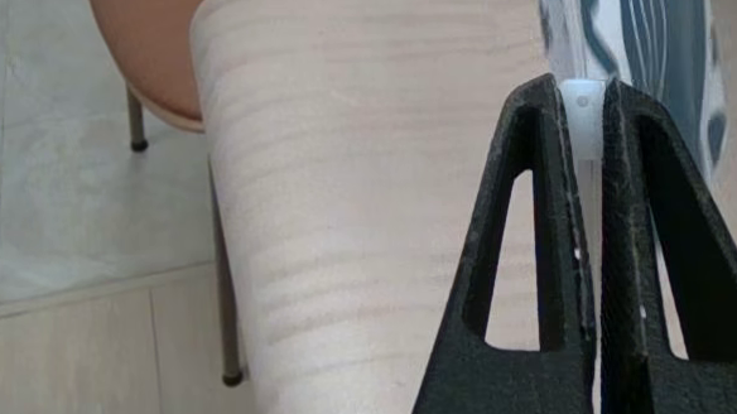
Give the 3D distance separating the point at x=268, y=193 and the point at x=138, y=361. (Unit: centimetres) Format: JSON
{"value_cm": 83.6}
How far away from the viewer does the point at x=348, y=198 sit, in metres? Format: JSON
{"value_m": 0.310}
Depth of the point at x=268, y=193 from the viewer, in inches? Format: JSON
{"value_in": 12.5}
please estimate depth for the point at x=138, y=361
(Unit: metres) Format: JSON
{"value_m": 1.094}
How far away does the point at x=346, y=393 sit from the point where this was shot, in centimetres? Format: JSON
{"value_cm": 26.7}
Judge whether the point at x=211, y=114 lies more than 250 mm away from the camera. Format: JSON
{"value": true}
